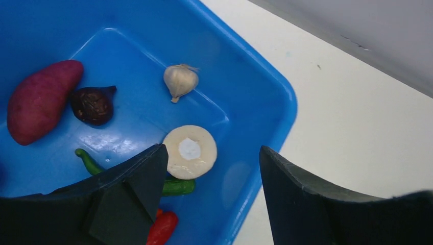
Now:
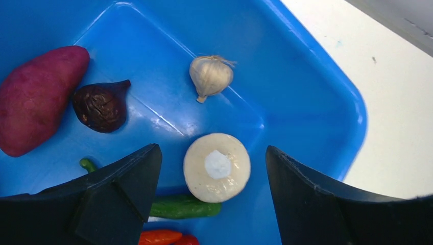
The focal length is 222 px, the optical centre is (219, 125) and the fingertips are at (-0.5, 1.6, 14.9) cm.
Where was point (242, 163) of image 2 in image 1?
[210, 147]
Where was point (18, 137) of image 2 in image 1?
[28, 126]
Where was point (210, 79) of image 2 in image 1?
[179, 81]
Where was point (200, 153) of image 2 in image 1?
[174, 141]
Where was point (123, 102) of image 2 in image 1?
[111, 102]
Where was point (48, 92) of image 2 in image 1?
[52, 93]
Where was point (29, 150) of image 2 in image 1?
[35, 139]
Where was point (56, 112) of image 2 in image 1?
[58, 108]
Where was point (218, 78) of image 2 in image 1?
[185, 80]
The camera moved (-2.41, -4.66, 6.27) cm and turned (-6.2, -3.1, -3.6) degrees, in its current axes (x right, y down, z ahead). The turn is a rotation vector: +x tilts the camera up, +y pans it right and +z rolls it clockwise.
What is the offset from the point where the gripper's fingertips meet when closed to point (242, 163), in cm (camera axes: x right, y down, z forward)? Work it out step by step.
In image 1: (210, 147)
Lens distortion: small
Without the rotation = (210, 147) rotated by (6.2, 3.1, 3.6) degrees = (221, 123)
Shift in y = 123 - 163 = -40 px
Pixels from centre = 123 - 125 = -2 px
Depth = (focal length * move down - pixels from centre * move ahead) / shift = (222 * (-4.66) - (-2) * 6.27) / (-40) = (-1034.52 - (-12.54)) / (-40) = -1021.98 / (-40) = 25.5 cm
Right of the camera = (x - centre x) * depth / focal length = (242 - 219) * 25.5 / 222 = 2.6 cm
Down from the camera = (y - centre y) * depth / focal length = (163 - 125) * 25.5 / 222 = 4.4 cm
Offset = (right, down, depth) - fingertips = (2.6, 4.4, 25.5) - (-0.5, 1.6, 14.9) = (3.1, 2.8, 10.6) cm
Between the fingers? no
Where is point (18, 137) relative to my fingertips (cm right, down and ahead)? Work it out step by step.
In image 1: (28, 126)
Lens distortion: small
Without the rotation = (28, 126) rotated by (6.2, 3.1, 3.6) degrees = (48, 91)
Shift in y = 91 - 137 = -46 px
Pixels from centre = 91 - 125 = -34 px
Depth = (focal length * move down - pixels from centre * move ahead) / shift = (222 * (-4.66) - (-34) * 6.27) / (-46) = (-1034.52 - (-213.18)) / (-46) = -821.34 / (-46) = 17.9 cm
Right of the camera ~ -16.4 cm
Down from the camera ~ 1.0 cm
Offset = (right, down, depth) - fingertips = (-16.4, 1.0, 17.9) - (-0.5, 1.6, 14.9) = (-15.9, -0.6, 3.0) cm
Between the fingers? no
